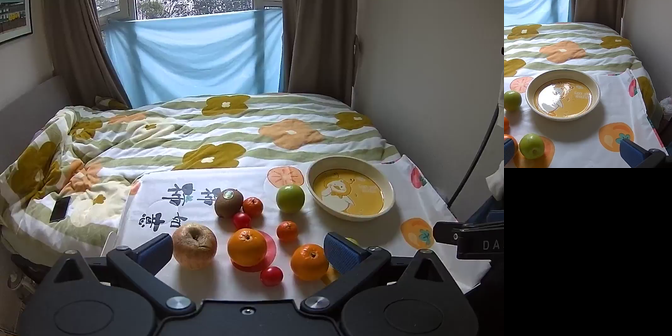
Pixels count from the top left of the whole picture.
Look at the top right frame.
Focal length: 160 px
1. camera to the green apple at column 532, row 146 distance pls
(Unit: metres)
Its depth is about 0.309 m.
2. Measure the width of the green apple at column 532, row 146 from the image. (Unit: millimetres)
Just about 52 mm.
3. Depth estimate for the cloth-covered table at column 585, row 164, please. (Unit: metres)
Around 0.325 m.
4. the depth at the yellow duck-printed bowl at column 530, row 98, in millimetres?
It's about 433 mm away.
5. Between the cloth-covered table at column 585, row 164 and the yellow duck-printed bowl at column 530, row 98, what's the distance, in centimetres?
Somewhere around 22.3 cm.
